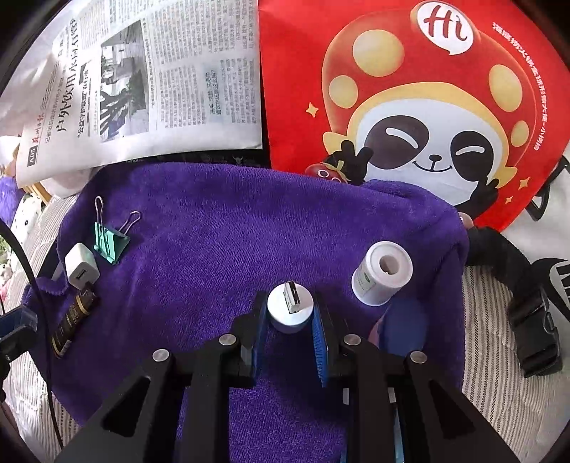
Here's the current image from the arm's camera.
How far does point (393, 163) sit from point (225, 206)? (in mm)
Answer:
About 122 mm
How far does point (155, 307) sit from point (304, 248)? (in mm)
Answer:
About 112 mm
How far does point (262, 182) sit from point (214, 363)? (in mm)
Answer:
About 115 mm
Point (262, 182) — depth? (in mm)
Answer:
About 145 mm
